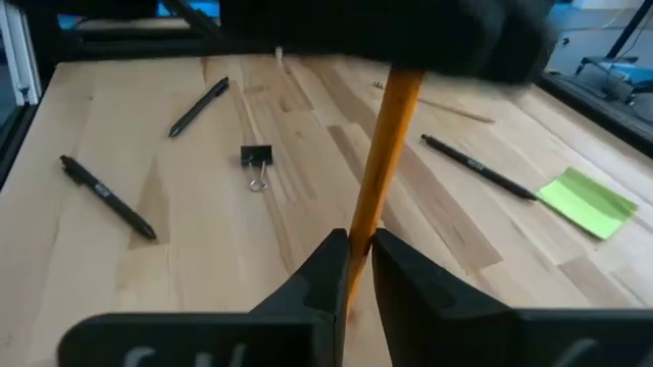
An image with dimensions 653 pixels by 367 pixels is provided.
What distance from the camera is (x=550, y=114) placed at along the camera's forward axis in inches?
19.65

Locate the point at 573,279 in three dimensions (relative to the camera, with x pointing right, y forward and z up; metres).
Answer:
(0.209, 0.283, -0.084)

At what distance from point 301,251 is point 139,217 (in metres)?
0.14

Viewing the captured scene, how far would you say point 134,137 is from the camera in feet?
1.15

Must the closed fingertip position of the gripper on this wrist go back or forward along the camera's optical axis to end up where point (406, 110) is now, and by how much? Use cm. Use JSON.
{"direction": "back", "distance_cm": 3.1}

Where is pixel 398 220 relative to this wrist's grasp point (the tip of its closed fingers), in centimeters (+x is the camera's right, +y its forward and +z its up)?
(5.1, 20.1, -1.6)

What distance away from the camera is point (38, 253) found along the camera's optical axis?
9.59 inches

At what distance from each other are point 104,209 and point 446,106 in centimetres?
42.9

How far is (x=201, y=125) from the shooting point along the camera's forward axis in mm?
380

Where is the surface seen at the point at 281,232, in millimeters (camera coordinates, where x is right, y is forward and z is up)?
(-44, 284, -42)

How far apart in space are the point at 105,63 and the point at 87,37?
0.171 feet

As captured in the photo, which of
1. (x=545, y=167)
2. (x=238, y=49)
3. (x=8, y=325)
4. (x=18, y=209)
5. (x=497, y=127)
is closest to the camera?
(x=8, y=325)

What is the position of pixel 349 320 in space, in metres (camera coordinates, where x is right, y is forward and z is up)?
(0.012, 0.235, -0.098)

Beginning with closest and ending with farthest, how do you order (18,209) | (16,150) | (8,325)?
(8,325) → (18,209) → (16,150)

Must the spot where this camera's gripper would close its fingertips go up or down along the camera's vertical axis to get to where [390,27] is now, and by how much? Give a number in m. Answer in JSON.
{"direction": "up", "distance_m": 0.047}

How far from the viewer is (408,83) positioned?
7.4 centimetres

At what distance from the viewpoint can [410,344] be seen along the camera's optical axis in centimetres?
7.1

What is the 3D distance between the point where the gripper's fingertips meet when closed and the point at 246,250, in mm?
182

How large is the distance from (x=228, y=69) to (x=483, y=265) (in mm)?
420

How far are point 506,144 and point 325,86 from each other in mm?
257

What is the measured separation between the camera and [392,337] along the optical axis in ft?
0.28

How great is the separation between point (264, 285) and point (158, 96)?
0.986ft

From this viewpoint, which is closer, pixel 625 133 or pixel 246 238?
pixel 246 238

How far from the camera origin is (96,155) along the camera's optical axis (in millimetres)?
326

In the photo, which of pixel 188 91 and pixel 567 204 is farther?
pixel 188 91

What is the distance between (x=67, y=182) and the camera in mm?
296

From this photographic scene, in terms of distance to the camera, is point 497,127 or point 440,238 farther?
point 497,127
